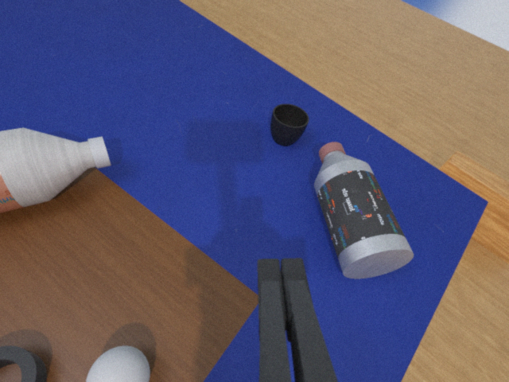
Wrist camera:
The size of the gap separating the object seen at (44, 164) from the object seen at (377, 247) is 21.8 centimeters.
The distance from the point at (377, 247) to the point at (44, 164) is 29.7 centimeters.
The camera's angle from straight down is 39°.
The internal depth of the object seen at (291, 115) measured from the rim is 3.8 centimeters.
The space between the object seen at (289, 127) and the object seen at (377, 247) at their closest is 3.8 centimeters.
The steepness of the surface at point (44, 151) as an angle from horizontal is 37°.
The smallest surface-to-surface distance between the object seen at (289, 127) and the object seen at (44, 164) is 19.9 centimeters.
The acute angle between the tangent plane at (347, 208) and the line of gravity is 43°.
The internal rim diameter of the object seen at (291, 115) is 4.5 centimeters.
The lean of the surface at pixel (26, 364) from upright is 90°.
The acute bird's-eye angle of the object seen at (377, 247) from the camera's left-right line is 82°.
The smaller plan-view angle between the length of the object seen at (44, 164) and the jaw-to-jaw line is 27°.
